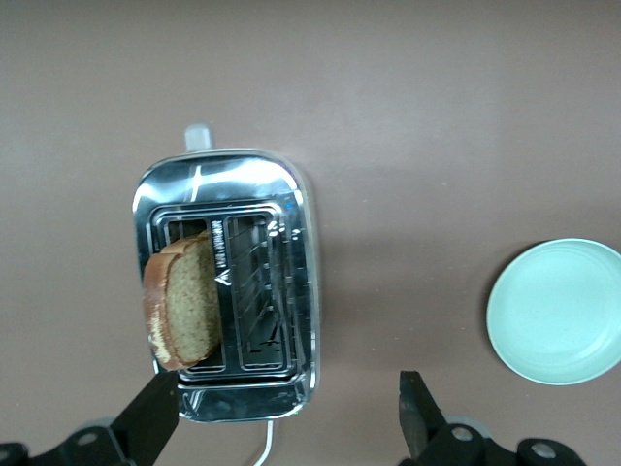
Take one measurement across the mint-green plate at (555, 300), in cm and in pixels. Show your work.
True size ≈ 19.6 cm
Edge pixels: (554, 241), (554, 383)
Size in the image = 383 - 241 = 142 px
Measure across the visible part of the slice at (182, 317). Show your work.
True size ≈ 10.2 cm
Edge pixels: (174, 243), (188, 367)
Size in the image = sqrt((188 - 174)^2 + (367 - 243)^2) = 125 px
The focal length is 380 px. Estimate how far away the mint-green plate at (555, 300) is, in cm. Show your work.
Distance from the camera = focal length * true size / size in the image = 380 * 19.6 / 142 = 52.5 cm
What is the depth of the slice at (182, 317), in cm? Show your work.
Distance from the camera = focal length * true size / size in the image = 380 * 10.2 / 125 = 31.0 cm
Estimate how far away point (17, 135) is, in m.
0.50
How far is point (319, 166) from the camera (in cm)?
49.1
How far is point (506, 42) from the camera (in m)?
0.46
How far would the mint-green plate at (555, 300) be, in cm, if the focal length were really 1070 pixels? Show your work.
Distance from the camera = focal length * true size / size in the image = 1070 * 19.6 / 142 = 147.7 cm
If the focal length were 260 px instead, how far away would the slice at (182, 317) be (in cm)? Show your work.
Distance from the camera = focal length * true size / size in the image = 260 * 10.2 / 125 = 21.2 cm
